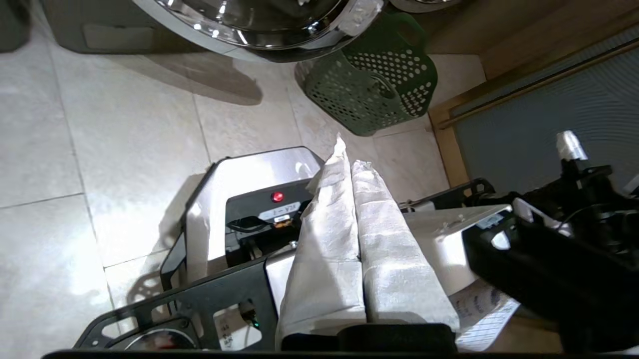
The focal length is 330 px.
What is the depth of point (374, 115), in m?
1.132
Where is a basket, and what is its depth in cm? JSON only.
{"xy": [370, 84], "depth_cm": 100.4}
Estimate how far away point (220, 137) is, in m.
1.061
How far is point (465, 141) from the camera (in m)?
1.425
